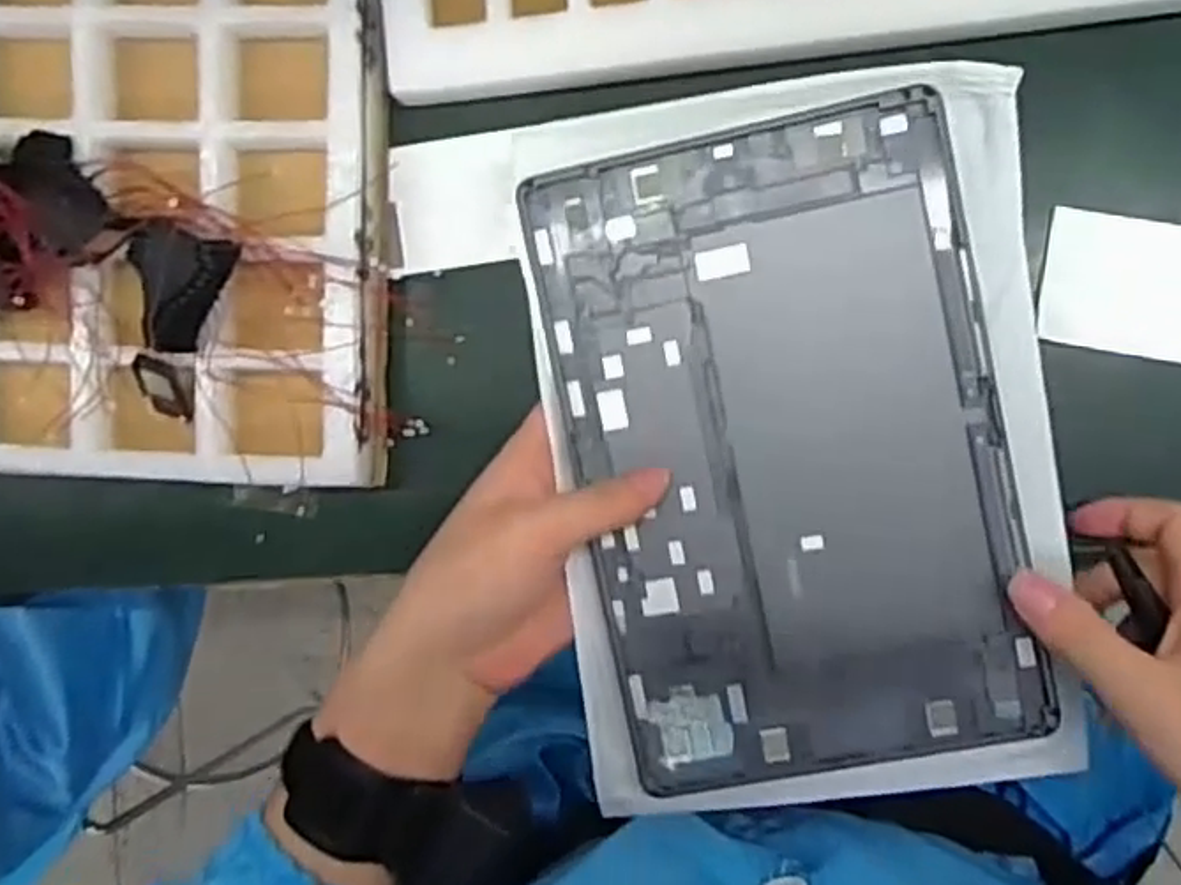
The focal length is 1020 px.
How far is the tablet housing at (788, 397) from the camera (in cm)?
40.6
